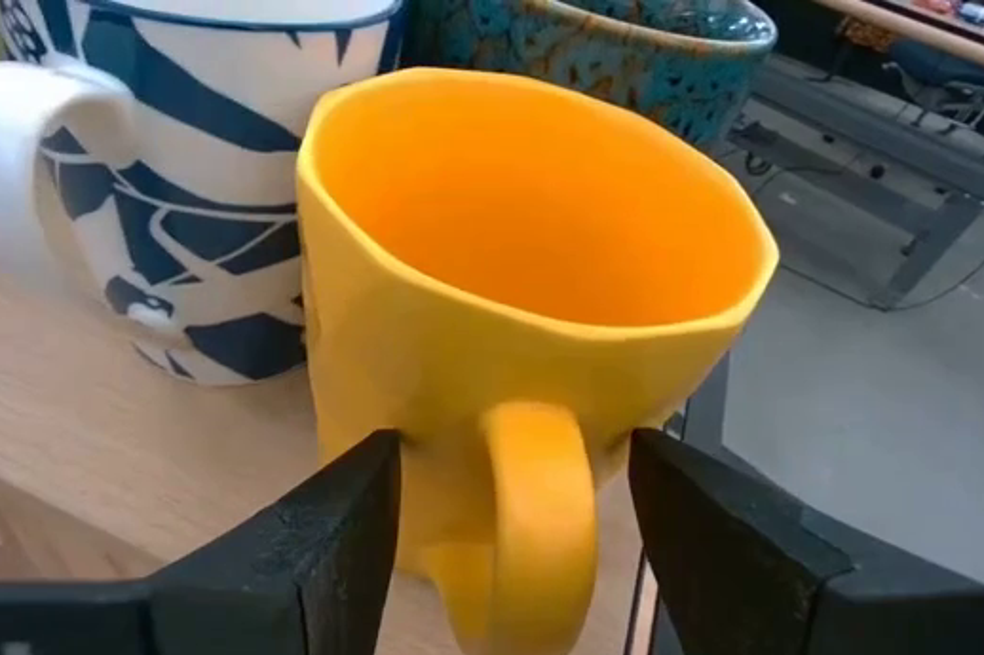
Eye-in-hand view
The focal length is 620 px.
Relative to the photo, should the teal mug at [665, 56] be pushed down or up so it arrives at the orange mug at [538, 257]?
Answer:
down
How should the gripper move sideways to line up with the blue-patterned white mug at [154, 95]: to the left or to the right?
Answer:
left
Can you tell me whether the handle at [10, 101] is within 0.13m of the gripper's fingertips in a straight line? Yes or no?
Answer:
Yes
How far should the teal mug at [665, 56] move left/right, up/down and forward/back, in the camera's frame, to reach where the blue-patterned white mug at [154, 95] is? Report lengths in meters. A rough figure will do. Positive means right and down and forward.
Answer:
[-0.10, 0.02, -0.02]
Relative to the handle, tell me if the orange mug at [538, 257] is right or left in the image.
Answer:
right
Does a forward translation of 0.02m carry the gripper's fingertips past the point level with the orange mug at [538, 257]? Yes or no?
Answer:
No
